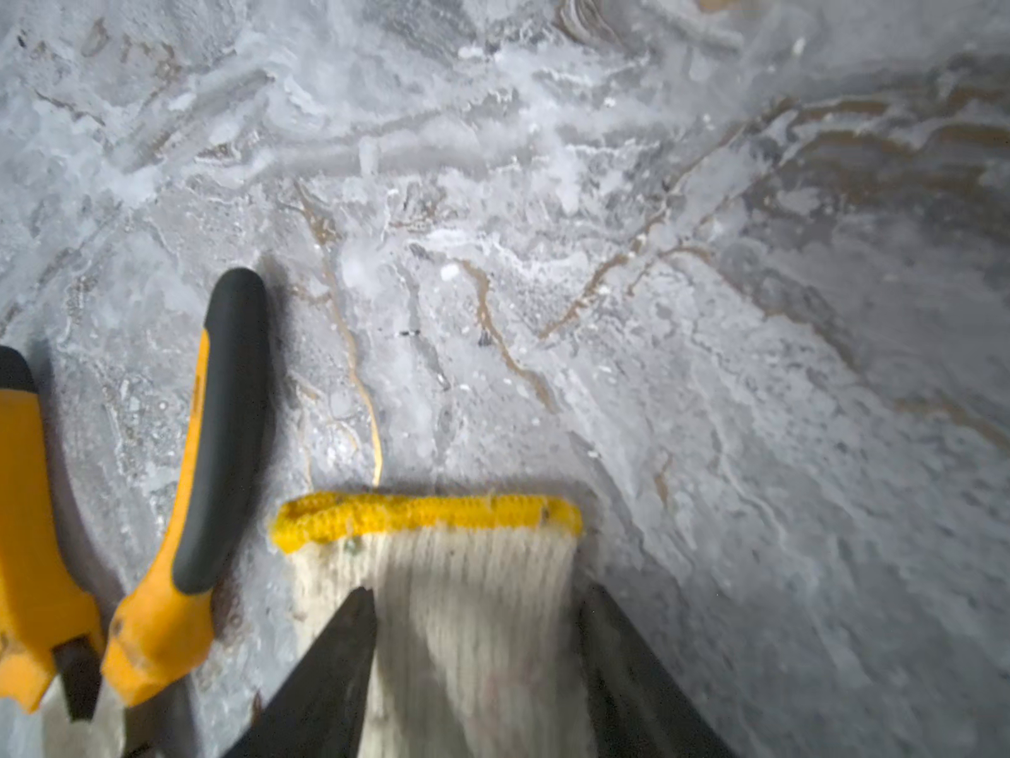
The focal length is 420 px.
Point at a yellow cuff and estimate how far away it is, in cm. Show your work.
Location: (427, 511)
Edges: (272, 525), (577, 508)
Size in the image = √((577 − 272)² + (525 − 508)²) = 305 px
Actual size ≈ 7.4 cm
Depth = focal length × actual size ÷ size in the image = 420 × 7.4 ÷ 305 = 10.2 cm
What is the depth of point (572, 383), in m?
0.105
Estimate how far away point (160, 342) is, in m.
0.140
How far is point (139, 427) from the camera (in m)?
0.137
